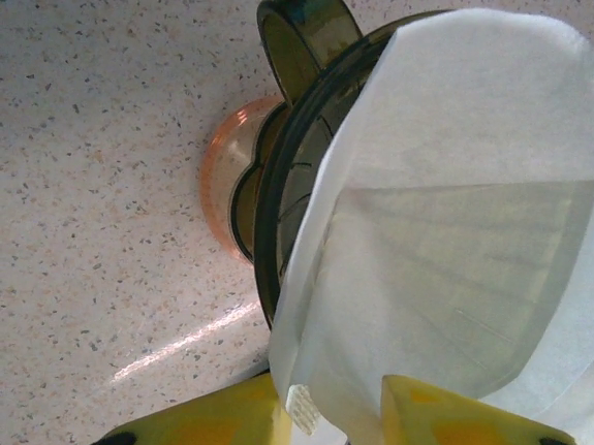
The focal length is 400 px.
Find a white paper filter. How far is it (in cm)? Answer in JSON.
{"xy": [469, 257], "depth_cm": 13.6}
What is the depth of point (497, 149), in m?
0.115
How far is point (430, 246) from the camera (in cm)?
14.0
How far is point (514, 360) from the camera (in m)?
0.127
